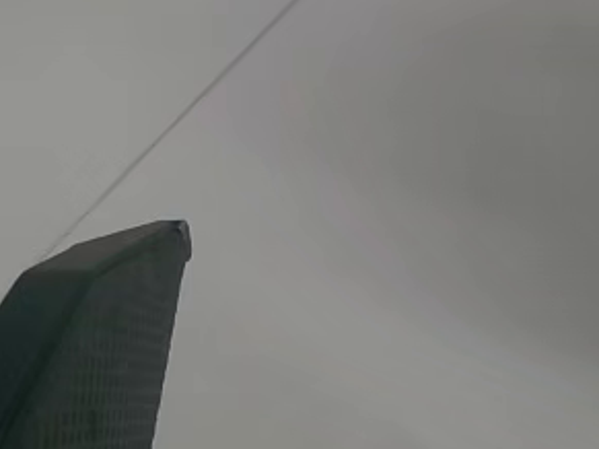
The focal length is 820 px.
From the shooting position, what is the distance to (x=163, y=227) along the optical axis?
0.098 meters

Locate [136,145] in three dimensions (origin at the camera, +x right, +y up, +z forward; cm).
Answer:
(-5.2, 2.6, 27.1)

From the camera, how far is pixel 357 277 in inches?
8.72

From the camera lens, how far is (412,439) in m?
0.197

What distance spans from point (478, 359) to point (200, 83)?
0.438 ft

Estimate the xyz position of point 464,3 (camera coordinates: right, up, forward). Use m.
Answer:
(0.052, 0.070, 0.249)

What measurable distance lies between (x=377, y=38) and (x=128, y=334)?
190 millimetres

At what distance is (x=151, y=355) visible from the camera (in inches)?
3.59

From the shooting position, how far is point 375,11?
0.260 meters

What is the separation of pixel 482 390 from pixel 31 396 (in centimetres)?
14.6

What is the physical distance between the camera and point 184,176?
0.851 feet

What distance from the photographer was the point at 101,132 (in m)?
0.278

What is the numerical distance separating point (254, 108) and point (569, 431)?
13.9 cm

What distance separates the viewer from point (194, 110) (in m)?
0.269

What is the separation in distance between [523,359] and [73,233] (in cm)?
14.7

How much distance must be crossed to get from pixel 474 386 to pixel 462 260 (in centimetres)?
3.4

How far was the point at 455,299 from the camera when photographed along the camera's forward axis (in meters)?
0.207

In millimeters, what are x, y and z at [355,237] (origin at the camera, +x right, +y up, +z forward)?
(16, -4, 228)
